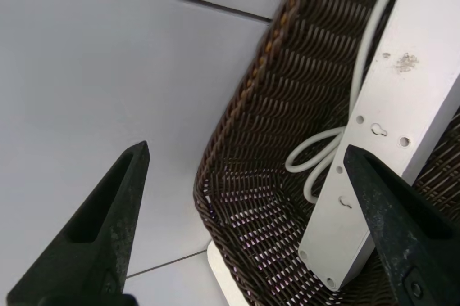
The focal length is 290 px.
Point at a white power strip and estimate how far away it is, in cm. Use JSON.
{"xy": [441, 34], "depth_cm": 15.0}
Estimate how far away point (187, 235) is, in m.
0.439
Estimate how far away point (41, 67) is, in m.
0.168
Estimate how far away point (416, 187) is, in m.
0.217
